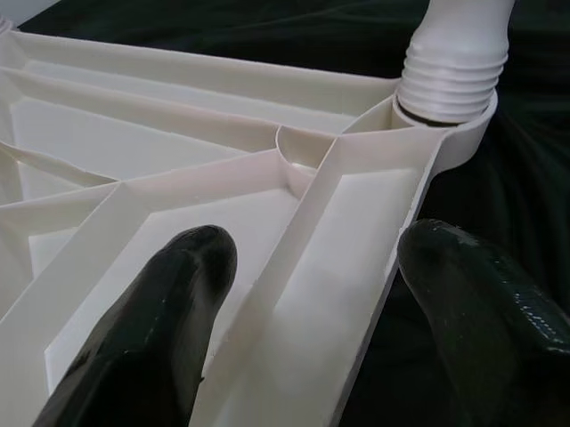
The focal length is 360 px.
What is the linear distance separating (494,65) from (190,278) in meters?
0.158

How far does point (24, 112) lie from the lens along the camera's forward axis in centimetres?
30.2

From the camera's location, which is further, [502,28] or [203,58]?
[203,58]

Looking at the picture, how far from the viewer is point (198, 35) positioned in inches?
12.76

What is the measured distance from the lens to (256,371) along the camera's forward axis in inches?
5.63

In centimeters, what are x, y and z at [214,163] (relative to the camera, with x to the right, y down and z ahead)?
(-3.8, -2.5, 18.5)

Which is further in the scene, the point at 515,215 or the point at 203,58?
the point at 203,58

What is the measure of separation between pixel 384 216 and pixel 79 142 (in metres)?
0.222

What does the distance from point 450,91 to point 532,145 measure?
0.079 meters

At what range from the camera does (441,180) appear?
0.203 metres

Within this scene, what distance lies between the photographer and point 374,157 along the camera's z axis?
183 mm

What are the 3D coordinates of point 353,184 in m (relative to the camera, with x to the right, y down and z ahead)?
(0.034, -0.015, 0.189)

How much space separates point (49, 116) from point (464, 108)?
0.303 m

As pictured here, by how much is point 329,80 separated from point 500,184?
0.111 meters

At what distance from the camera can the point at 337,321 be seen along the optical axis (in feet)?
0.484

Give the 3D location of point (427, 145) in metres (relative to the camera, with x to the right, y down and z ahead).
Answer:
(0.067, -0.032, 0.174)

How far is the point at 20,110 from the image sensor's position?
306mm

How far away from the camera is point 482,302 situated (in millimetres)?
65

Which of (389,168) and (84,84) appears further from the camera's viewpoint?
(84,84)

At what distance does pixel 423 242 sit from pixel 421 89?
10.4 cm

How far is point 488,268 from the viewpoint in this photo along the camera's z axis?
0.221ft
